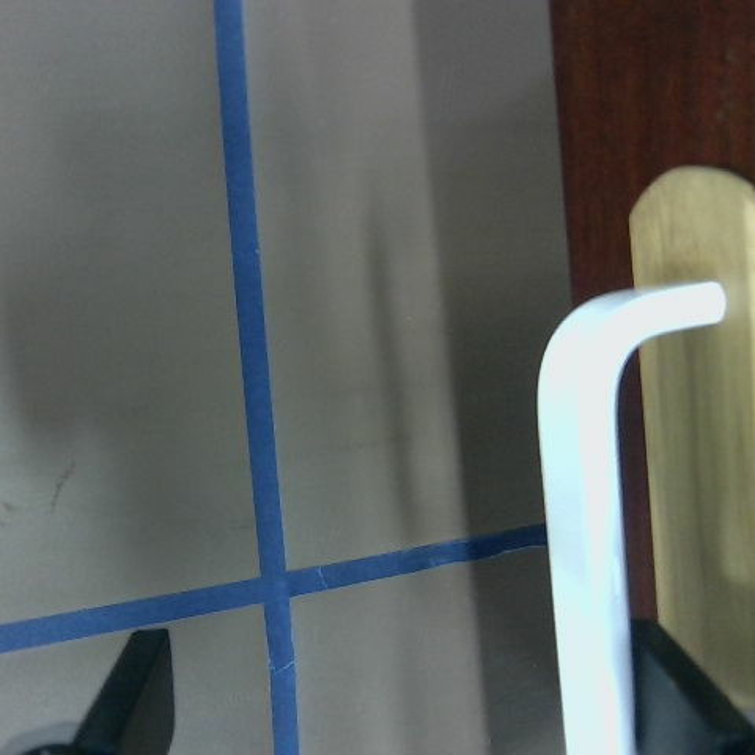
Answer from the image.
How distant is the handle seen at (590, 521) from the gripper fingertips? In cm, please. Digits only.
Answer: 5.7
